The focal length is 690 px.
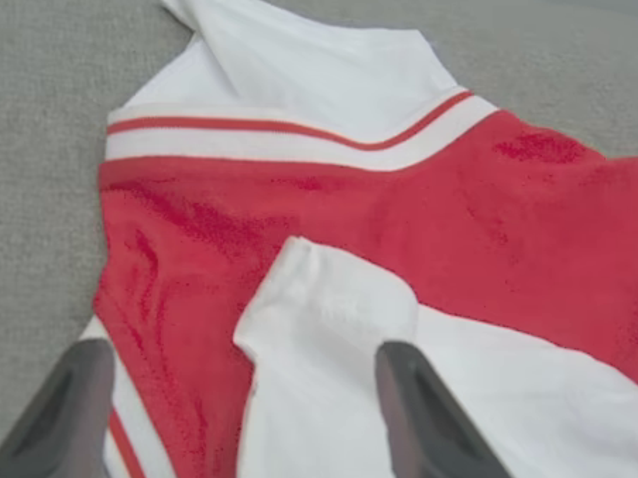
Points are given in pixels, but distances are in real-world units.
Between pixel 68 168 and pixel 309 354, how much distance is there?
0.337ft

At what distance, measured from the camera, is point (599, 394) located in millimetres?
204

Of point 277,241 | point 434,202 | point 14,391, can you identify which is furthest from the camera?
point 434,202

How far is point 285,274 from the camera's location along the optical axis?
193 millimetres

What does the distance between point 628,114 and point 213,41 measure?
0.197 m

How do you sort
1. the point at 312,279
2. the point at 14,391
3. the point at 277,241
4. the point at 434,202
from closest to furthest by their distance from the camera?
1. the point at 14,391
2. the point at 312,279
3. the point at 277,241
4. the point at 434,202

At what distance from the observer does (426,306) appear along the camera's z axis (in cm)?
22.1

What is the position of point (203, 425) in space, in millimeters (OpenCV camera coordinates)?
(-30, 49, 176)

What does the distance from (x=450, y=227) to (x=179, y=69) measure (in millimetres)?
112

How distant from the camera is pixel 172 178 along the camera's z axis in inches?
8.53

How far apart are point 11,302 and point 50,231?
1.07 inches

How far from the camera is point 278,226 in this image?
219 mm

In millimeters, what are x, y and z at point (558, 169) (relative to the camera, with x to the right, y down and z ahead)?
(89, -25, 270)

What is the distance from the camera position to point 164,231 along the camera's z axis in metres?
0.210

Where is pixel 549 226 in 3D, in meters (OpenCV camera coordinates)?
(0.082, -0.004, 0.258)

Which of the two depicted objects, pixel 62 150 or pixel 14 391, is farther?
pixel 62 150

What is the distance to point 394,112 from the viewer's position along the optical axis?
0.899 feet

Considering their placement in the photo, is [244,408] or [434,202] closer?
[244,408]

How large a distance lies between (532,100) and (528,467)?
18.6 cm

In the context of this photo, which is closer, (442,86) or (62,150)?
(62,150)

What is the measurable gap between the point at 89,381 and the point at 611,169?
237 mm

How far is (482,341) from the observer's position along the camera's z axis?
21.3 centimetres

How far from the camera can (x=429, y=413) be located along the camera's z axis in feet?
0.283
